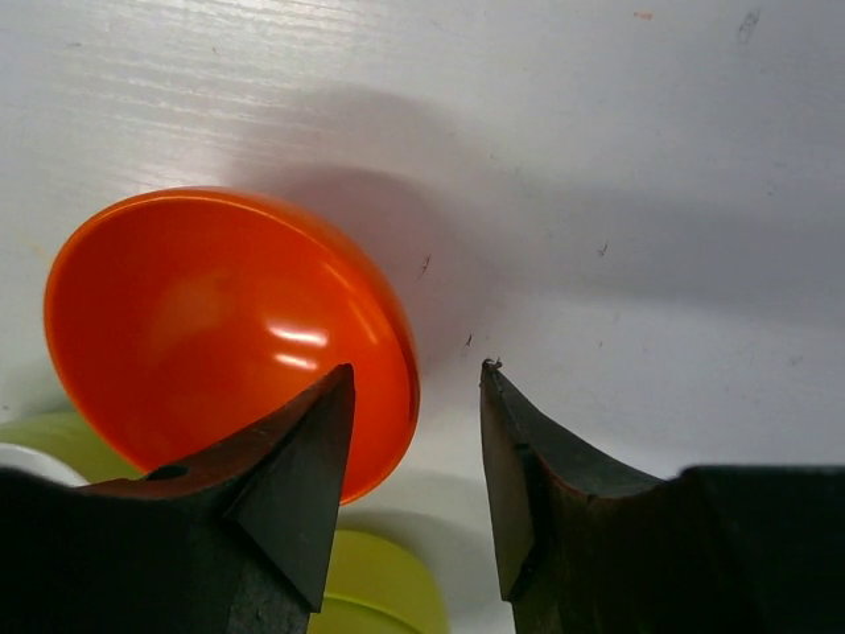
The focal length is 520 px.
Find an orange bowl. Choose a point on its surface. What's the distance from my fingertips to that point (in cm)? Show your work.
Where the fingertips would meet: pixel (414, 378), depth ≈ 14.9 cm
Orange bowl: pixel (201, 304), depth ≈ 17.6 cm
Forward = object depth - fingertip depth = 17.6 - 14.9 = 2.7 cm
Right of the fingertips ≈ -7.3 cm
Down from the fingertips ≈ -2.2 cm
Straight-line distance = √(forward² + right² + down²) = √(2.7² + (-7.3)² + (-2.2)²) = 8.1 cm
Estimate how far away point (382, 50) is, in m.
0.16
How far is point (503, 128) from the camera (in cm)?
16.3
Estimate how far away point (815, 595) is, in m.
0.03
